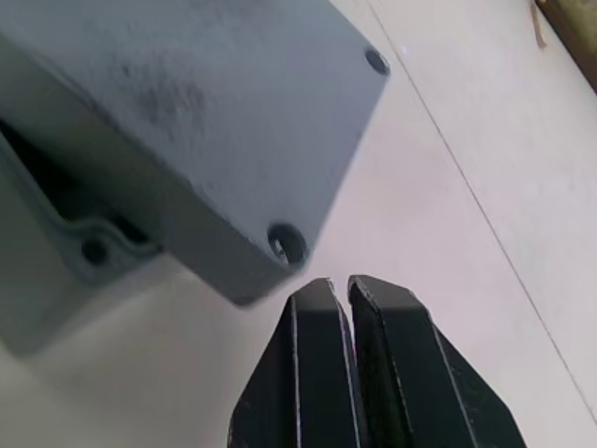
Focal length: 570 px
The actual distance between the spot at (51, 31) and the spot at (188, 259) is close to 4 cm.
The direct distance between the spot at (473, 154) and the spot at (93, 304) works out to 22 cm.
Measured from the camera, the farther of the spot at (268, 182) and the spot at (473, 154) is the spot at (473, 154).
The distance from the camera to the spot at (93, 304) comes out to 9 cm.
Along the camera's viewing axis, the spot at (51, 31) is 8 cm out.
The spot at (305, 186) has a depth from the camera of 10 cm.
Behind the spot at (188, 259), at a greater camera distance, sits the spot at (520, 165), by 21 cm.
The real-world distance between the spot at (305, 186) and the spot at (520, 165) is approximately 23 cm.
